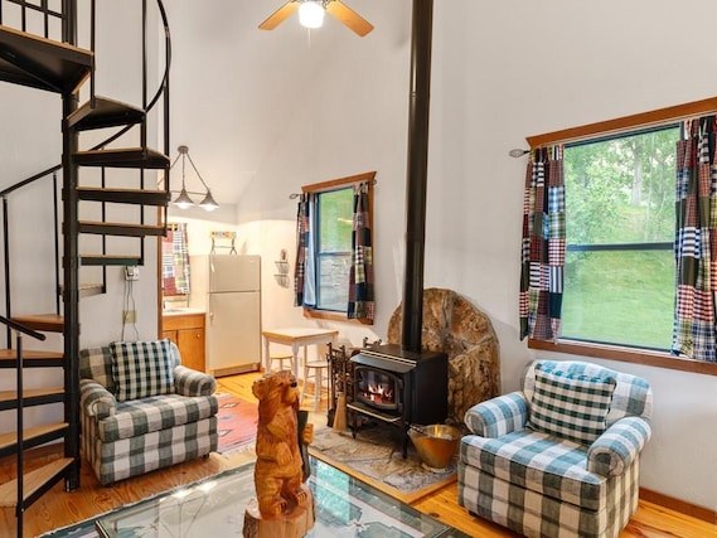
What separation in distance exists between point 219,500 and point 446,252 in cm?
253

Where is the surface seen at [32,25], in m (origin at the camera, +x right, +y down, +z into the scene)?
(-2.29, -1.71, 3.30)

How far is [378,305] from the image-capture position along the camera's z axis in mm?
4546

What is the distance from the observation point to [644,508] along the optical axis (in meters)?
2.70

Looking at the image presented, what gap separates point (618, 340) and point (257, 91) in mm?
4230

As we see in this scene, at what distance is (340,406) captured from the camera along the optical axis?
12.8 feet

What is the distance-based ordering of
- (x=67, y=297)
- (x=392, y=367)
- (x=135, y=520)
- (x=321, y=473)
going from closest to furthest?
1. (x=135, y=520)
2. (x=321, y=473)
3. (x=67, y=297)
4. (x=392, y=367)

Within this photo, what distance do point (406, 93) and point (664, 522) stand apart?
3599mm

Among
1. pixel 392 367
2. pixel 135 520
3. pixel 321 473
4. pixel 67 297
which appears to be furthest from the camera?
pixel 392 367

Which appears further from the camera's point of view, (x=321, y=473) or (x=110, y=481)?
(x=110, y=481)

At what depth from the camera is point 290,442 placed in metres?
1.60

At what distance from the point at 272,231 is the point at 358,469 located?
3476mm

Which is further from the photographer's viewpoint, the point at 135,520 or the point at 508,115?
the point at 508,115

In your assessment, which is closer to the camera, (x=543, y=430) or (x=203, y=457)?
(x=543, y=430)

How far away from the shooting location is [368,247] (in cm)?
453

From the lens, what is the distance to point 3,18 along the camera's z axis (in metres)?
3.18

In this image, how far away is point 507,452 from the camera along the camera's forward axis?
2.44 metres

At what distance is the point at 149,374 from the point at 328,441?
1434 mm

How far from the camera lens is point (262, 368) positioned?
593 centimetres

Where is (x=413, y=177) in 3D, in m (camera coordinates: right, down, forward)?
(0.43, -0.71, 3.59)

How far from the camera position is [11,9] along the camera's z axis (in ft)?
10.5

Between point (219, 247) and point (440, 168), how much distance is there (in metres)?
3.70

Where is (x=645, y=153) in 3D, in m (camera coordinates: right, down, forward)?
(1.77, -0.72, 2.87)
